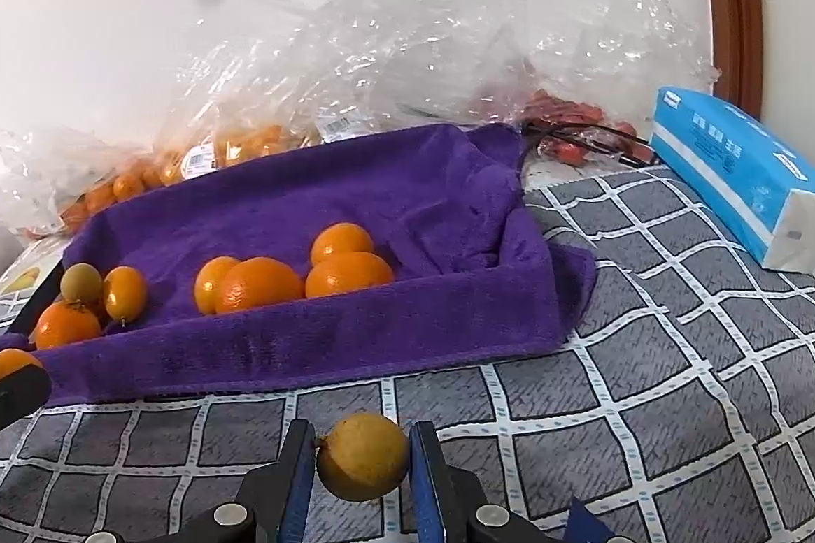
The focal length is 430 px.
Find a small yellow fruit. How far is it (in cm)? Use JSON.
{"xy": [364, 455], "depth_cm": 10.7}
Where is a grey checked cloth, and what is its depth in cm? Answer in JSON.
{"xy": [669, 373], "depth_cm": 13.6}
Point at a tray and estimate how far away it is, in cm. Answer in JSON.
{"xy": [326, 184], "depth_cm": 33.0}
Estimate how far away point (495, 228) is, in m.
0.204
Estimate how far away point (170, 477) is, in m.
0.160
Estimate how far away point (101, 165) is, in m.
0.408
